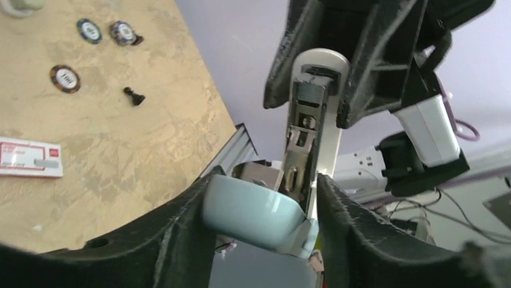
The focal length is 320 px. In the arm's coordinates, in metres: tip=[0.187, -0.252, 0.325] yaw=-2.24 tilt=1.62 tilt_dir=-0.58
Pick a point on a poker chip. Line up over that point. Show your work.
Poker chip: at (63, 76)
Where the gripper would land: left of the picture
Offset right in the picture ≈ -0.027 m (measured parallel to the ground, though from here the point appears right of the landing spot)
Offset up in the picture ≈ 0.262 m
Picture right, in the arm's axes = (cos(yaw), sin(yaw)) = (cos(-2.24), sin(-2.24)) = (-0.620, -0.784)
Picture up, in the arm's axes = (-sin(yaw), cos(yaw)) = (0.784, -0.620)
Move = offset right × picture right + offset up × picture up = -0.027 × (-0.620, -0.784) + 0.262 × (0.784, -0.620) = (0.222, -0.141) m
Target = tip + move = (0.187, -0.252) + (0.222, -0.141) = (0.409, -0.393) m
Distance to move = √(0.222² + (-0.141)²) = 0.263 m
Lined up before the move (within 0.02 m)? 0.263 ≥ 0.02, so no
